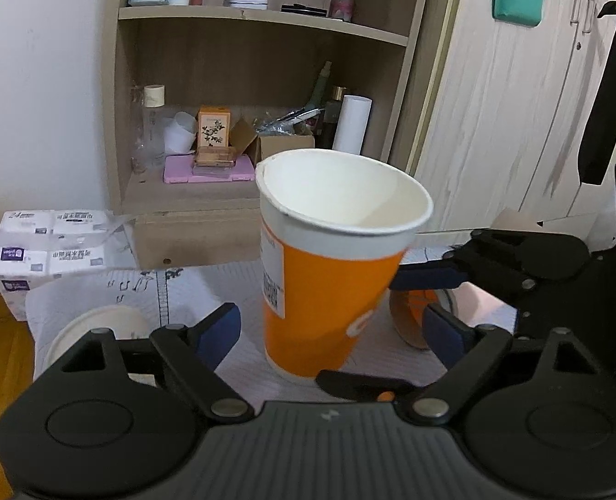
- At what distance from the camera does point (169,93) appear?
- Around 0.655m.
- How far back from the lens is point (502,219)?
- That's 0.332m.
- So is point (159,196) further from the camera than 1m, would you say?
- No.
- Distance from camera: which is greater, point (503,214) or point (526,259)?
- point (503,214)
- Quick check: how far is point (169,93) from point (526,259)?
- I get 0.740m.
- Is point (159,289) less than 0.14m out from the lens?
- No.
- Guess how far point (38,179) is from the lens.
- 0.705m from the camera.
